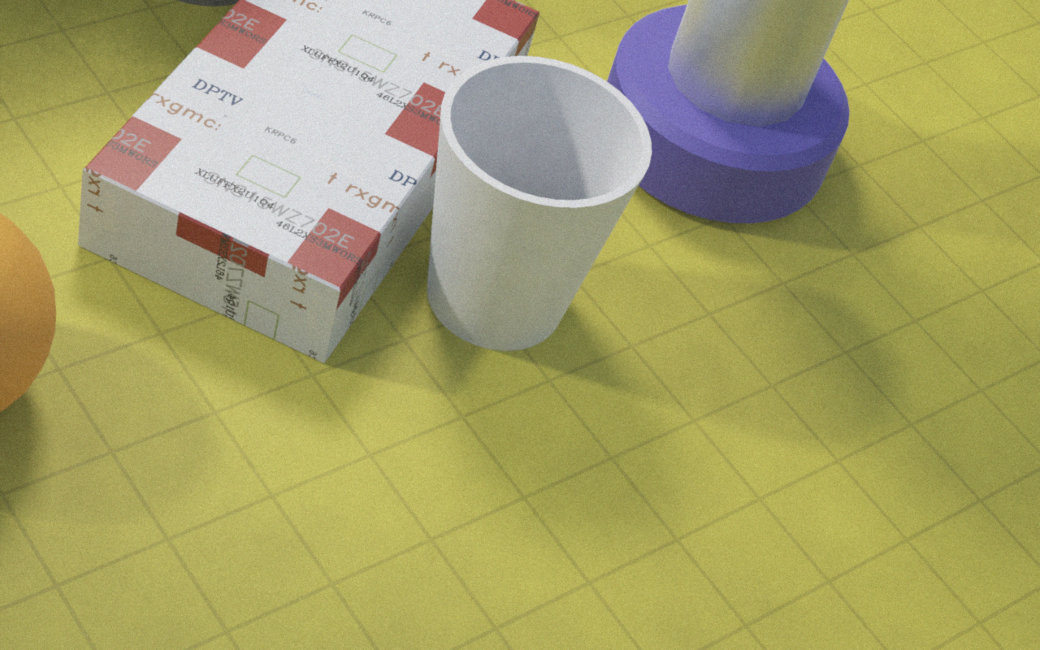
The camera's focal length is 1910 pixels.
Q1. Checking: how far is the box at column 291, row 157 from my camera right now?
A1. 0.625 m

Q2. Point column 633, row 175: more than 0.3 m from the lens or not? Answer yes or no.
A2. yes

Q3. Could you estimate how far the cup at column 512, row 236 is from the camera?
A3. 0.588 m

